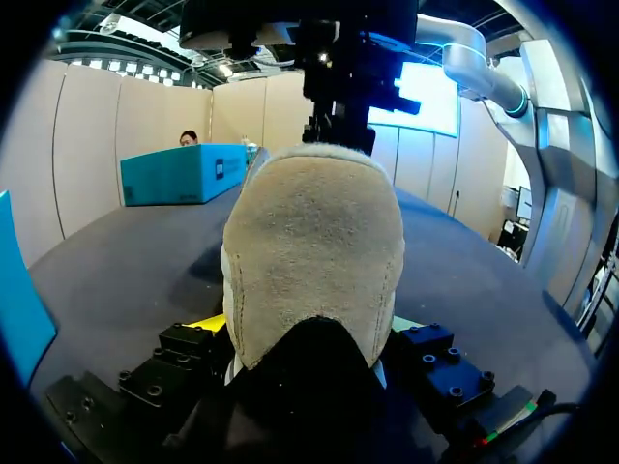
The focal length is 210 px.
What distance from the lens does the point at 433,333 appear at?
0.072 metres

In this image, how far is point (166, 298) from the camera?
15.0 centimetres

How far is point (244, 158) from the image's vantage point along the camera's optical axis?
697mm

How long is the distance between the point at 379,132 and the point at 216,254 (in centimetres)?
223.0

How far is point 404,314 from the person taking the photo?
0.153 m

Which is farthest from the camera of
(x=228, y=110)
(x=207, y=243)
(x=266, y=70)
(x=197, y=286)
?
(x=266, y=70)

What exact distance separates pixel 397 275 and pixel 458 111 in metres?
1.903

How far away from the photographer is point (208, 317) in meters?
0.140

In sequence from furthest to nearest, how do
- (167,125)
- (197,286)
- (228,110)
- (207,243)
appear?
(228,110)
(167,125)
(207,243)
(197,286)

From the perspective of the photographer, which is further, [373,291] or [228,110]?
[228,110]

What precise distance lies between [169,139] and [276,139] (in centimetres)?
137.1

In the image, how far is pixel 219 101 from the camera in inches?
86.02

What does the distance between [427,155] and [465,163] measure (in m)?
0.590

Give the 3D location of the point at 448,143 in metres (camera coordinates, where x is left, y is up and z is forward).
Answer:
(-1.633, 1.084, 1.779)

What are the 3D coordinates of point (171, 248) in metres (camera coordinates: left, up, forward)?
(0.184, -0.016, 0.233)

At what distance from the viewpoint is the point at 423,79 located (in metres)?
1.118

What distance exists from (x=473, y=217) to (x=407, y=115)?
5.321 ft

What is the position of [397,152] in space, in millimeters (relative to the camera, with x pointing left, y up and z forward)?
(-971, 919, 1940)

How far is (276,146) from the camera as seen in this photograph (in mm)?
2282

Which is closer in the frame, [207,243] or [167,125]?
[207,243]

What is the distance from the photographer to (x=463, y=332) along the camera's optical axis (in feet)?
0.408

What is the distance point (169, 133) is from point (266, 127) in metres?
1.251

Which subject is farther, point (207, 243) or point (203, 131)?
point (203, 131)
